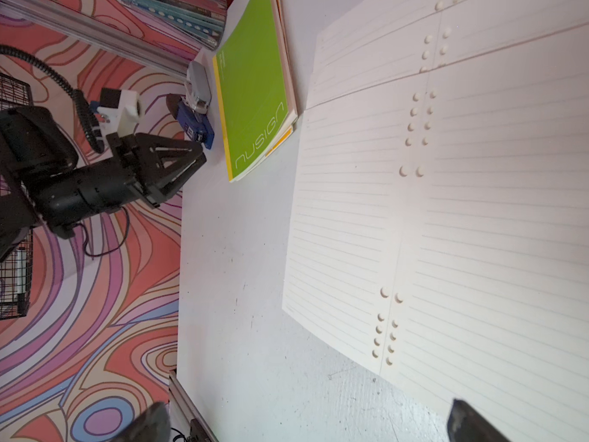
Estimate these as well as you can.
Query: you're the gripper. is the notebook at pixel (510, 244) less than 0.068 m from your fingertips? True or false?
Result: False
